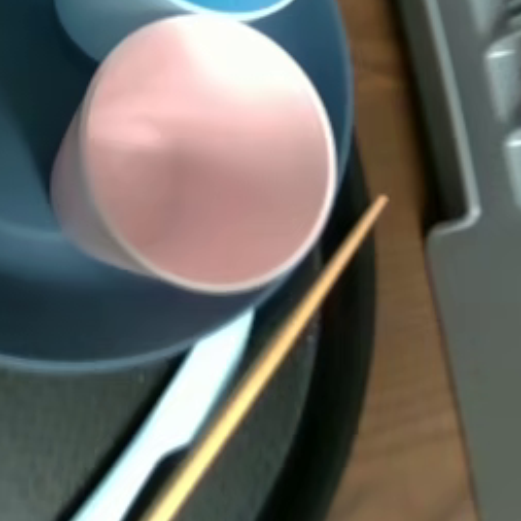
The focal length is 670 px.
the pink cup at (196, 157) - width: 7.6 centimetres
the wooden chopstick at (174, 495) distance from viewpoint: 23.6 centimetres
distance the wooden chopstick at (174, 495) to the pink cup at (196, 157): 12.0 centimetres
